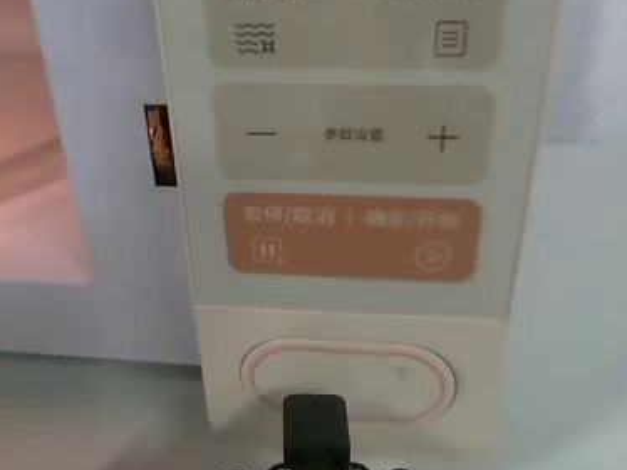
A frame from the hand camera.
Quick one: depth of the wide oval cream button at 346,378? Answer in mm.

That's 182 mm.

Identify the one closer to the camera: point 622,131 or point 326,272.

Point 326,272.

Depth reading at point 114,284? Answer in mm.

Close to 197 mm.

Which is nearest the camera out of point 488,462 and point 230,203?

That would be point 230,203.

